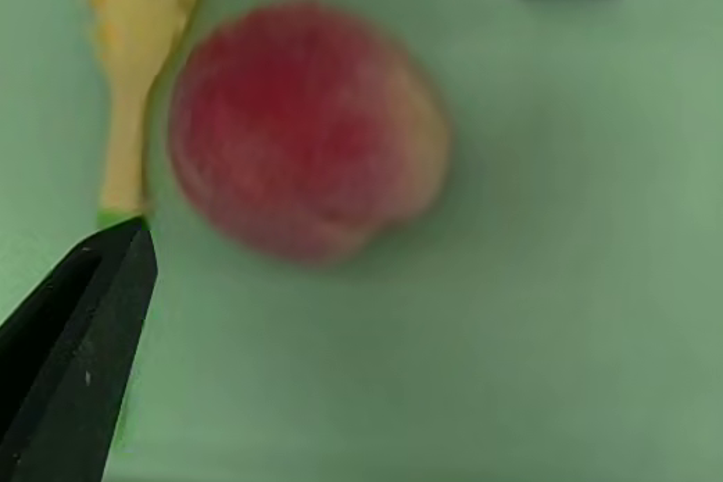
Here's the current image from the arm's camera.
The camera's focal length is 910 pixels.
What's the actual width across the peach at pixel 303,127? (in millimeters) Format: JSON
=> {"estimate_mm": 69}
